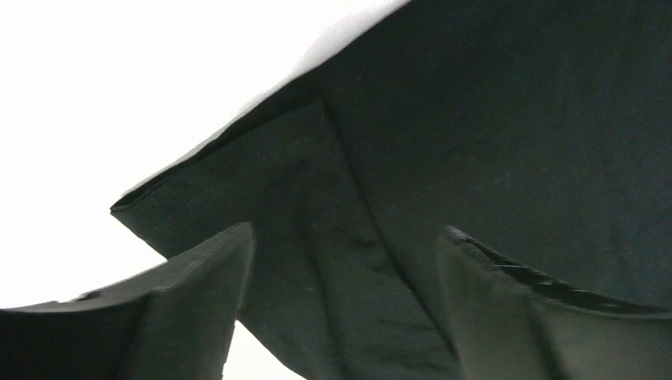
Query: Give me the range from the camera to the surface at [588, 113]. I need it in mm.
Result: 197 mm
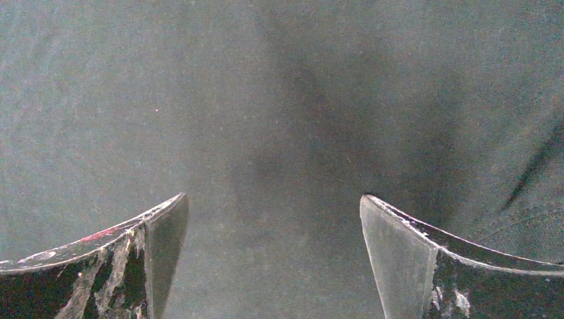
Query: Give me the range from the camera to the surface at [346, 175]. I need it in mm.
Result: 155 mm
